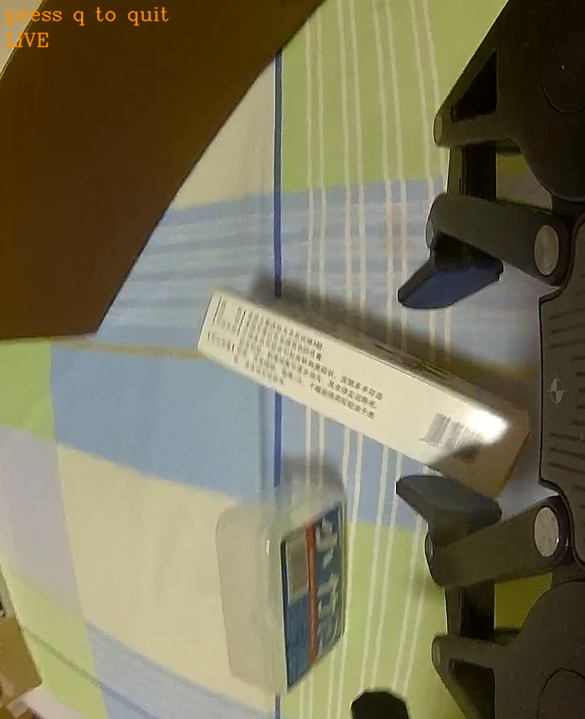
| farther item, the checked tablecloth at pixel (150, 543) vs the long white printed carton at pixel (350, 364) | the checked tablecloth |
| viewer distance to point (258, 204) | 217 mm |
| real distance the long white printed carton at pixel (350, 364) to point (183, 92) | 142 mm |
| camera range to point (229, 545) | 175 mm |
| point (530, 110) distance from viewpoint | 58 mm |
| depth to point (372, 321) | 196 mm |
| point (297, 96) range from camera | 204 mm |
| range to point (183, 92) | 187 mm |
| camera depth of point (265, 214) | 216 mm |
